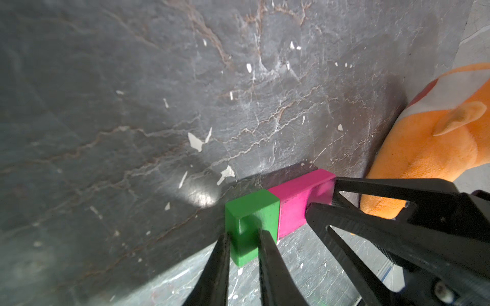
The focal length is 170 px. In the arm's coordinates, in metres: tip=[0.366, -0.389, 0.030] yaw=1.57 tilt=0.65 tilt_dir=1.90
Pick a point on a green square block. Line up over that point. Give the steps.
Green square block: at (252, 212)
Spot straight below the gripper: (244, 243)
Gap right in the image ≈ 0.000 m
Gap up in the image ≈ 0.022 m
Image right, in the arm's axes = (cos(yaw), sin(yaw)) = (cos(1.57), sin(1.57)) = (0.001, 1.000)
Image up, in the arm's axes = (-sin(yaw), cos(yaw)) = (-1.000, 0.001)
Move = gap right × image right + gap up × image up = 0.000 × (0.001, 1.000) + 0.022 × (-1.000, 0.001) = (-0.022, 0.000) m
Target = tip + move = (0.366, -0.389) + (-0.022, 0.000) = (0.344, -0.389) m
Distance to move = √((-0.022)² + 0.000²) = 0.022 m
Lined up before moving (within 0.02 m)? 0.022 ≥ 0.02, so no
